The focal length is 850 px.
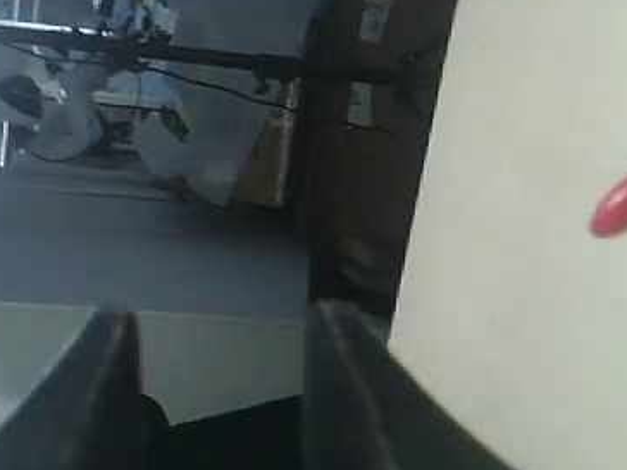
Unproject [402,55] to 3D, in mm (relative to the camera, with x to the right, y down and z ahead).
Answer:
(185, -372, 1766)

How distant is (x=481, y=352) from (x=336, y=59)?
50.19 inches

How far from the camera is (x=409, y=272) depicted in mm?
961

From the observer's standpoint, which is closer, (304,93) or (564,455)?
(564,455)

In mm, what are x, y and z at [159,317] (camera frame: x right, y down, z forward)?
(-283, 152, 1565)

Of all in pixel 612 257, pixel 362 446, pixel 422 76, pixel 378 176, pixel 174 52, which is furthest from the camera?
pixel 378 176

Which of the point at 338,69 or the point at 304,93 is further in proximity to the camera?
the point at 304,93

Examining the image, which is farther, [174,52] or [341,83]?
[341,83]

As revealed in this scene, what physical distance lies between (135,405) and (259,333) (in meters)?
1.512

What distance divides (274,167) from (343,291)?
1.189 ft

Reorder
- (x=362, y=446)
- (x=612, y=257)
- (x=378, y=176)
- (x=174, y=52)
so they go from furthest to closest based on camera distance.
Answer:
(x=378, y=176), (x=174, y=52), (x=612, y=257), (x=362, y=446)

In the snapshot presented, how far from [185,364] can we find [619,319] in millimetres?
1098

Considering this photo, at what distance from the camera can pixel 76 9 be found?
182.87 inches

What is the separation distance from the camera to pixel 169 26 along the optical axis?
1.956m

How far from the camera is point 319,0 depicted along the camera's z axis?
1997 mm

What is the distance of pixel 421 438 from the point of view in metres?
0.085

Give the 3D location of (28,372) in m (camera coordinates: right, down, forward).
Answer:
(-0.494, 0.239, 1.470)

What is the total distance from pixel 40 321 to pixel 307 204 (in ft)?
2.528

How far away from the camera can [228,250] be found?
2025 millimetres

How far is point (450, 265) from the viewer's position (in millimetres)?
858

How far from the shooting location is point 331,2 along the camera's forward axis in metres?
2.002

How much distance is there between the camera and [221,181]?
2.026 m

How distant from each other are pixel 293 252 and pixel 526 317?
1.391 m
